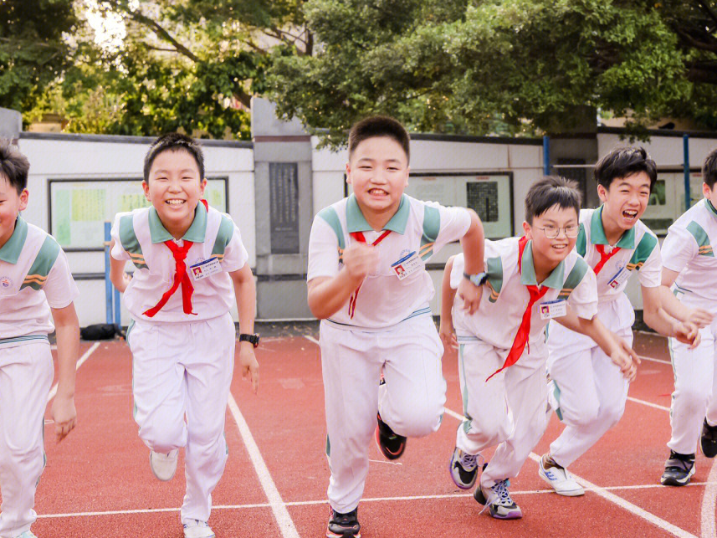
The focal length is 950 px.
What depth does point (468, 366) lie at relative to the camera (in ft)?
16.0

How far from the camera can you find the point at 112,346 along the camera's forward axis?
15.1 meters

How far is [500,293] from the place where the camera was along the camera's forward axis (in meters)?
4.79

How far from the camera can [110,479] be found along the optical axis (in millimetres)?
6177

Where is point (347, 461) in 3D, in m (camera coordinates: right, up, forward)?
(-0.05, -0.92, 4.56)

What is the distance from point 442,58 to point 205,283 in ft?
31.3

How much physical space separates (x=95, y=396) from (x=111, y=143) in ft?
29.0

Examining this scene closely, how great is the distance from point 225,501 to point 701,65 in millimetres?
12210

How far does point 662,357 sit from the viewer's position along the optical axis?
1230 cm

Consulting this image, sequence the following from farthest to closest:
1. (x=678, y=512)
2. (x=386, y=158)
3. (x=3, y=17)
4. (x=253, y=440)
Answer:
(x=3, y=17) → (x=253, y=440) → (x=678, y=512) → (x=386, y=158)

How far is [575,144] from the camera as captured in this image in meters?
18.2

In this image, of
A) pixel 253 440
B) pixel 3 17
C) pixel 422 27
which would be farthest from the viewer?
pixel 3 17

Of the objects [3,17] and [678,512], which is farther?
[3,17]

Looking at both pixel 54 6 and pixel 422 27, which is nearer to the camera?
pixel 422 27

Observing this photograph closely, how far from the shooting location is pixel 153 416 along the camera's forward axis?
4.47 metres

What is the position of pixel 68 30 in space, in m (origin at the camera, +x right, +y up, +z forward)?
(-6.95, 5.71, 23.00)

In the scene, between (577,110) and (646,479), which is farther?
(577,110)

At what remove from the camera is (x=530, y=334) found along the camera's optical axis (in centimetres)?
486

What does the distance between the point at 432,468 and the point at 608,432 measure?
1916 mm

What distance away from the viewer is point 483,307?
193 inches

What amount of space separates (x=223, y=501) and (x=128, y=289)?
4.86ft

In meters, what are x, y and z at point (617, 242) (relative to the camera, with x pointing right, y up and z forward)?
(1.42, 0.15, 5.20)

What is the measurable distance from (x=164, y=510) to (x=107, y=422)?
10.7 ft
